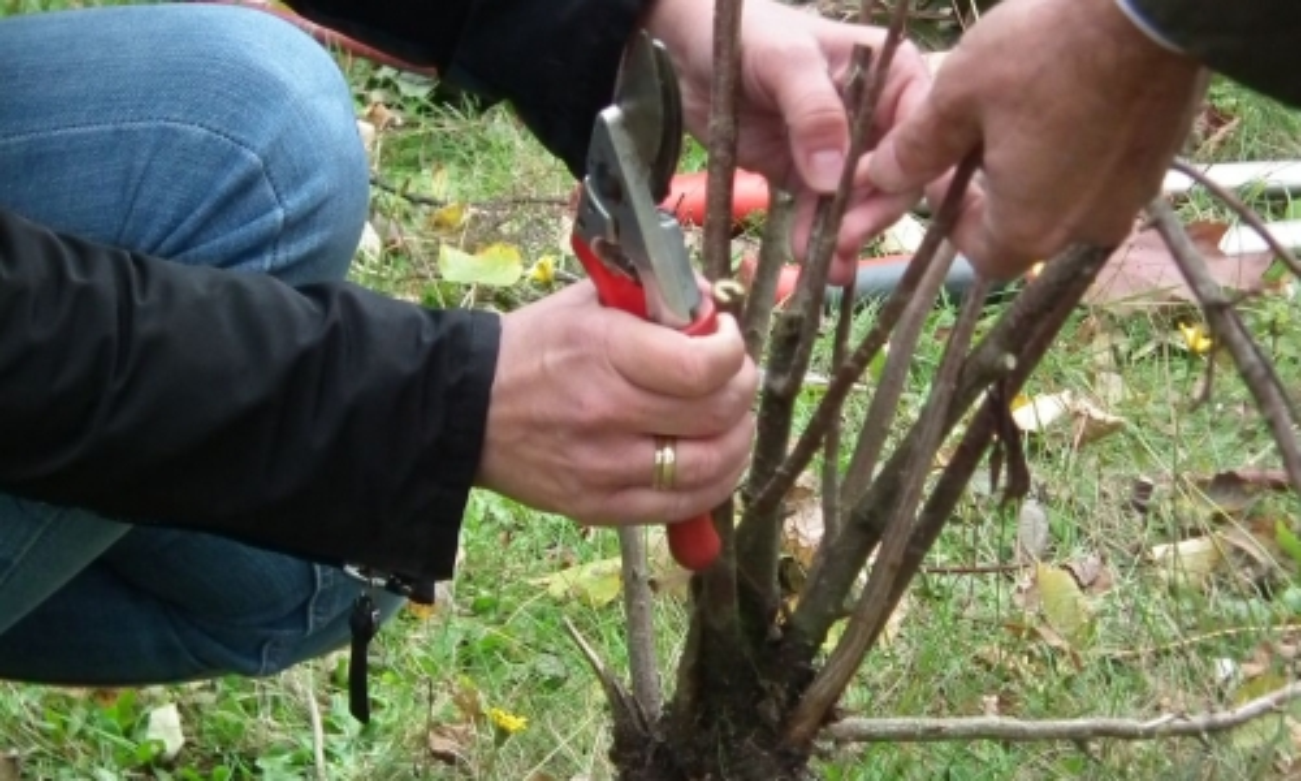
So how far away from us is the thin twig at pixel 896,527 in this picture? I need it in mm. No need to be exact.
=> Roughly 1213mm
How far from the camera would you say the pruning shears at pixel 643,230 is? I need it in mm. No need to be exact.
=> Roughly 1059mm
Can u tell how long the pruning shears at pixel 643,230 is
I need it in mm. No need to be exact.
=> Roughly 187mm
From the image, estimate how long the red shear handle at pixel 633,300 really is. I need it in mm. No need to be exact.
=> Roughly 133mm
